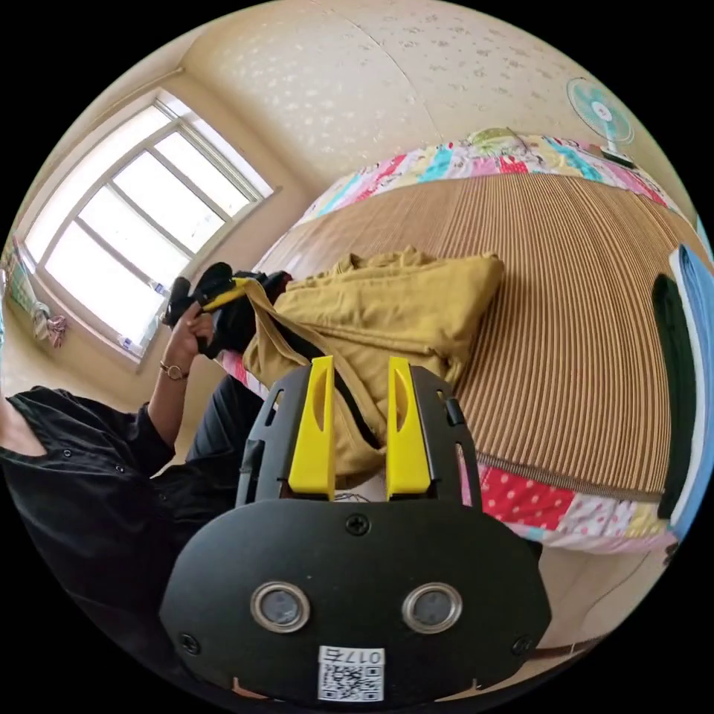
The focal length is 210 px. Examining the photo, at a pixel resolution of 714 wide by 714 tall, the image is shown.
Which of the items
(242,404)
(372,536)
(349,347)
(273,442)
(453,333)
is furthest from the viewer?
(242,404)

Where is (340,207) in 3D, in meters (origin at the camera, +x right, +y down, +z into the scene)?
(-0.095, -0.816, 0.912)

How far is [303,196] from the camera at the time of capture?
1594 mm

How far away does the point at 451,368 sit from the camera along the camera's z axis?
24.7 centimetres

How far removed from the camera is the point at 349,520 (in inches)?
1.79

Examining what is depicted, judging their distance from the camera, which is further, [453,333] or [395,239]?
[395,239]

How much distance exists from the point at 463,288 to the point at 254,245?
183.2cm

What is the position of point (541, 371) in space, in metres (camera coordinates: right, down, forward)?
(0.220, 0.009, 0.194)

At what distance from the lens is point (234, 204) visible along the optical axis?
4.587ft

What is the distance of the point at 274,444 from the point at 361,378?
25.6cm

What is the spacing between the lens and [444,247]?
0.388 metres

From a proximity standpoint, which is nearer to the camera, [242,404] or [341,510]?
[341,510]

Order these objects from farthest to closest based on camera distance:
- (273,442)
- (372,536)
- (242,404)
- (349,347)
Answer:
(242,404) → (349,347) → (273,442) → (372,536)

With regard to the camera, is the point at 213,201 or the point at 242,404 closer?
the point at 242,404

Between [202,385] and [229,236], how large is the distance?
4.126ft

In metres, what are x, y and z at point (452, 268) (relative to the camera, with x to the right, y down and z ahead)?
(0.146, -0.148, 0.286)

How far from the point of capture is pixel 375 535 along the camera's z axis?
0.042m

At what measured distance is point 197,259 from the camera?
1295 millimetres

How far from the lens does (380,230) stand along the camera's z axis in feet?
1.827

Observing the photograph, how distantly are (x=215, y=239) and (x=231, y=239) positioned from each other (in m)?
0.182

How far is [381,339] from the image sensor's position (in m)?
0.335

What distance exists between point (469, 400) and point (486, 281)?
163 mm

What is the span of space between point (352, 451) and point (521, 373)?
0.226 meters
